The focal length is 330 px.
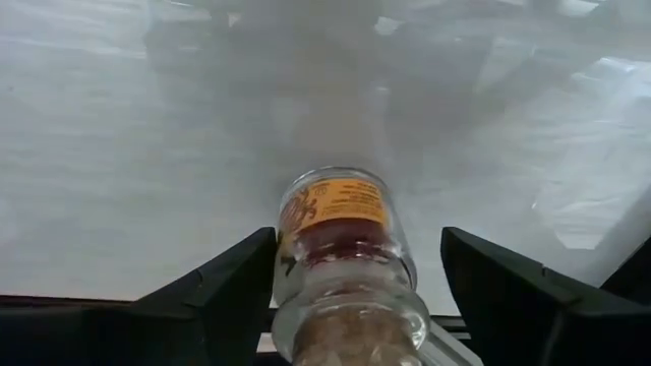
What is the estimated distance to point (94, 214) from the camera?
4.70 inches

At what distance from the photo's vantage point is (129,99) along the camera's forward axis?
94 millimetres

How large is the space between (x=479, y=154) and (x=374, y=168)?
0.122 feet

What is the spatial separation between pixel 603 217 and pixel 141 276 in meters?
0.199

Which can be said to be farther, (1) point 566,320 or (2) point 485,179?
(2) point 485,179

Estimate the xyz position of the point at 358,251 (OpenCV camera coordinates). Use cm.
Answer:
(0.7, 1.8, 8.6)

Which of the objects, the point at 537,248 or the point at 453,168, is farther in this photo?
the point at 537,248

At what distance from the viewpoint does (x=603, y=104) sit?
4.23 inches

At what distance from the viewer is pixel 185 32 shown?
8.5cm

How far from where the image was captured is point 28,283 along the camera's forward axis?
0.466 ft

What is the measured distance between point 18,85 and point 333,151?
0.303 feet

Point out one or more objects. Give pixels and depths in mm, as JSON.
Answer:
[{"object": "spice jar", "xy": [346, 253], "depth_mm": 86}]

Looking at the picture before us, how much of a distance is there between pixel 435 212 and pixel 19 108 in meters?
0.141

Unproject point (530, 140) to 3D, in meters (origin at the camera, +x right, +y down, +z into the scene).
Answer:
(0.069, -0.015, 0.114)

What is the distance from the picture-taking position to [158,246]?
5.15 inches

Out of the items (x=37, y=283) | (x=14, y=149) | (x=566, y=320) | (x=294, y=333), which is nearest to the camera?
(x=566, y=320)

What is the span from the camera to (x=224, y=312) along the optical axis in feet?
0.219

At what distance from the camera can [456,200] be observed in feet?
0.417
